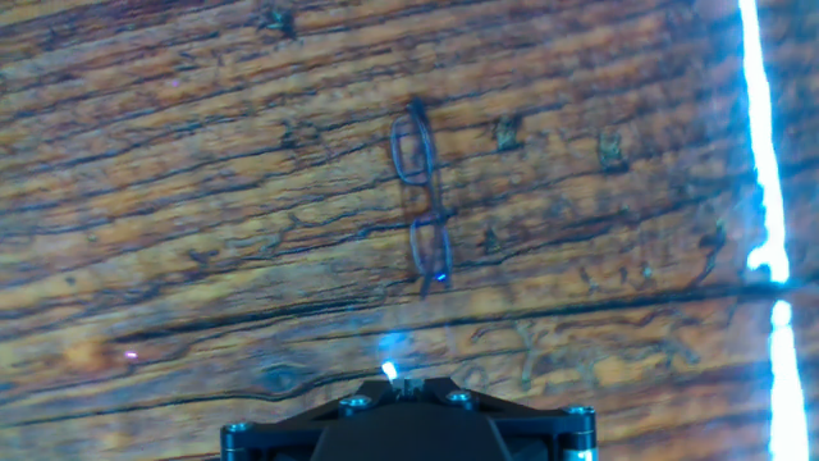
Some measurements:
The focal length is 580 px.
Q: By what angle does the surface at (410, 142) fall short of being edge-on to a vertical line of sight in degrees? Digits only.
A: 89
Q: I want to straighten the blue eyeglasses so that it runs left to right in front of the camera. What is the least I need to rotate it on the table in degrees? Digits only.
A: 79
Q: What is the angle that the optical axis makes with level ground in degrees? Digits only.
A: 86
